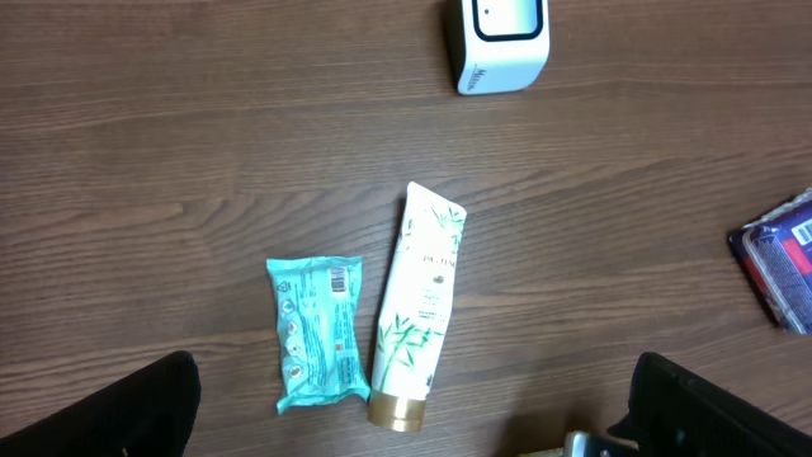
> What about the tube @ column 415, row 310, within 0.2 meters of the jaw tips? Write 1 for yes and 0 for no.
0
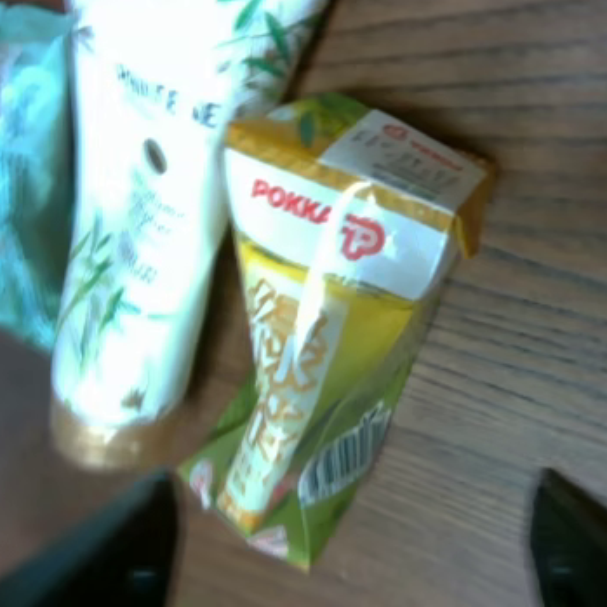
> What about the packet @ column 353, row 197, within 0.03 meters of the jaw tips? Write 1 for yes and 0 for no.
0
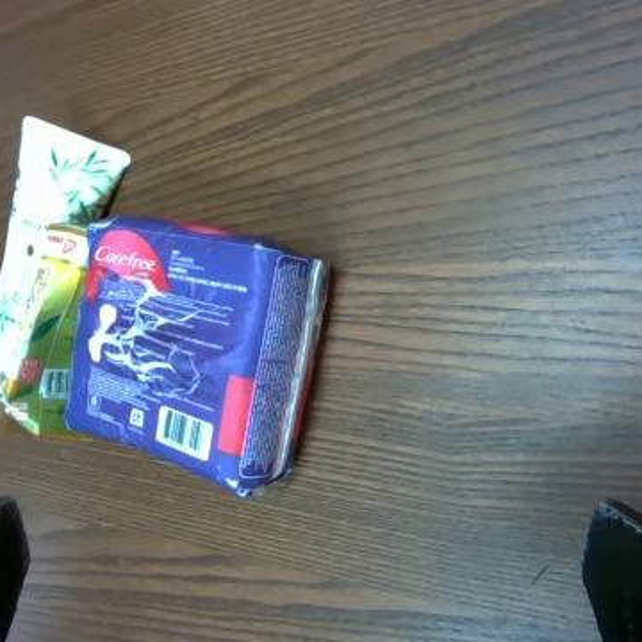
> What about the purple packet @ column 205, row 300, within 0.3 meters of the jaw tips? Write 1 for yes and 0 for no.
1
